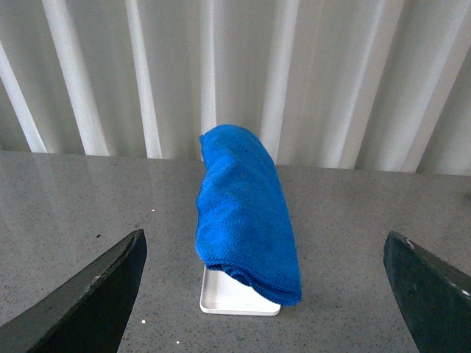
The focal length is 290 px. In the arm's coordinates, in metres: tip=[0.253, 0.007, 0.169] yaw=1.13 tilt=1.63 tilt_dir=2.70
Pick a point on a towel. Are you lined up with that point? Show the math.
Towel: at (243, 207)
Where the gripper would land if it went straight down: below the image
Offset right in the image ≈ 0.003 m
Offset up in the image ≈ 0.205 m
Image right, in the arm's axes = (cos(yaw), sin(yaw)) = (cos(1.13), sin(1.13)) = (0.427, 0.904)
Image up, in the arm's axes = (-sin(yaw), cos(yaw)) = (-0.904, 0.427)
Move = offset right × image right + offset up × image up = 0.003 × (0.427, 0.904) + 0.205 × (-0.904, 0.427) = (-0.184, 0.090) m
New position = tip + move = (0.253, 0.007) + (-0.184, 0.090) = (0.069, 0.097) m
Distance to move = √((-0.184)² + 0.090²) = 0.205 m
Lined up (within 0.02 m)? 0.205 ≥ 0.02, so no
